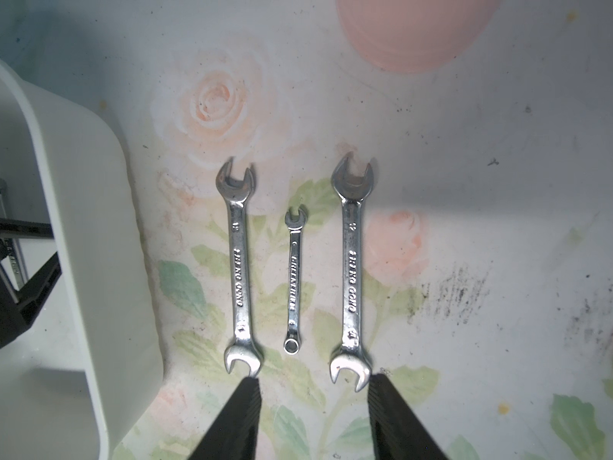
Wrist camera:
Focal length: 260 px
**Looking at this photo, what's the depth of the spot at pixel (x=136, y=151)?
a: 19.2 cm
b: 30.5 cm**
a

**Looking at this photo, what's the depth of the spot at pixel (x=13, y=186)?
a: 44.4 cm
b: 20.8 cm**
b

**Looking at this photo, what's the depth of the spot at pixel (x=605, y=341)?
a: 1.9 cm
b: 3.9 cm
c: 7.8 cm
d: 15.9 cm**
d

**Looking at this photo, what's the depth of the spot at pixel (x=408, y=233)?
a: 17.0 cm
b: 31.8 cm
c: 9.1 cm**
a

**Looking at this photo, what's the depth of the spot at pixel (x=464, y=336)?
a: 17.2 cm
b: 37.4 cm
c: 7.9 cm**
a

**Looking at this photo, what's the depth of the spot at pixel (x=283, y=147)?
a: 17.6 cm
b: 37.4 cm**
a

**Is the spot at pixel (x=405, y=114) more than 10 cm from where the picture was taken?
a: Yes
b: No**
a

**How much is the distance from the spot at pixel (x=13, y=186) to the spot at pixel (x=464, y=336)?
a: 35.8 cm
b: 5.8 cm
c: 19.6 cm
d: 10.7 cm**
a

